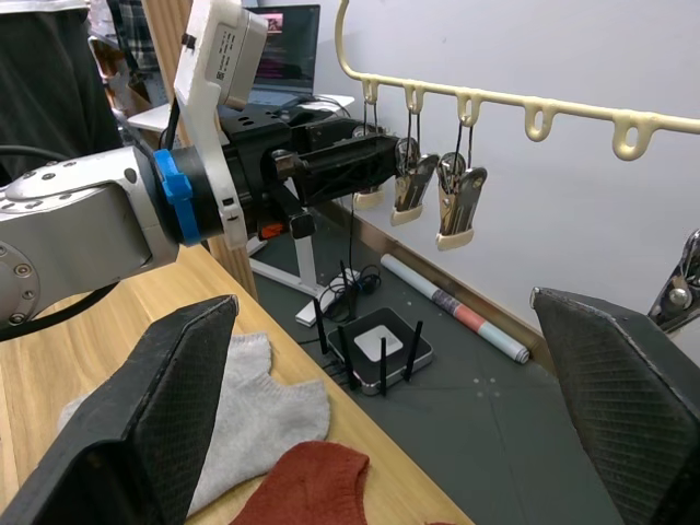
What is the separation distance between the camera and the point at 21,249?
0.549ft

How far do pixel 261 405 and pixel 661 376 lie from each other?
1.047ft

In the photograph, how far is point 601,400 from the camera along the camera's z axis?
0.078 metres

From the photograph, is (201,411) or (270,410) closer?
(201,411)

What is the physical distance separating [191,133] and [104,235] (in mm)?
59

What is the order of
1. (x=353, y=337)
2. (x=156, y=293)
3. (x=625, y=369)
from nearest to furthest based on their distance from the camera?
(x=625, y=369) < (x=156, y=293) < (x=353, y=337)

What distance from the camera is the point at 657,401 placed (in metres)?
0.064

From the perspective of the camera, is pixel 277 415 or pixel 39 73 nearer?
pixel 277 415

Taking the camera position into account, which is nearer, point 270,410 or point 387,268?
point 270,410

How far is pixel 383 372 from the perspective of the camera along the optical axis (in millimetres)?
1047

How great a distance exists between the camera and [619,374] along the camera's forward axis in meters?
0.073

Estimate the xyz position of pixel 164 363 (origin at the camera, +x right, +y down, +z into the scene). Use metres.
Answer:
(-0.030, 0.017, 0.068)

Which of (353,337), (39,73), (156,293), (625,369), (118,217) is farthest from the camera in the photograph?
(353,337)

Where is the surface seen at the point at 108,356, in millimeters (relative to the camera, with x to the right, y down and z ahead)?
(-236, 92, 411)

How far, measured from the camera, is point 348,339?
119.5 centimetres

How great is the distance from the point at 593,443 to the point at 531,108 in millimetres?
139

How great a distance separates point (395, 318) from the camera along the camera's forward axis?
1260 mm

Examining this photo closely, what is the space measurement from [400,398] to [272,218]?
3.124 feet

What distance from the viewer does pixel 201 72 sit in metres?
0.177

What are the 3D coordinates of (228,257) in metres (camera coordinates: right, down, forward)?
(-0.162, -0.005, 0.561)

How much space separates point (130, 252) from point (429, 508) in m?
0.245

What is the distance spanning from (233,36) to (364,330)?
109.0cm

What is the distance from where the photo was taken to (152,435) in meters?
0.063
